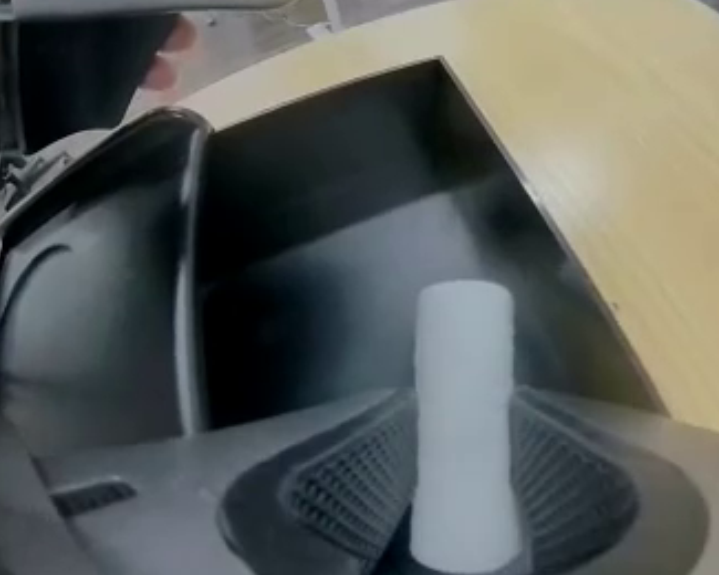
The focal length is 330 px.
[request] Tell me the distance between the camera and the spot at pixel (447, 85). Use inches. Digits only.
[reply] 5.1
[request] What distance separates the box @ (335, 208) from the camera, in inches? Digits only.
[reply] 7.4
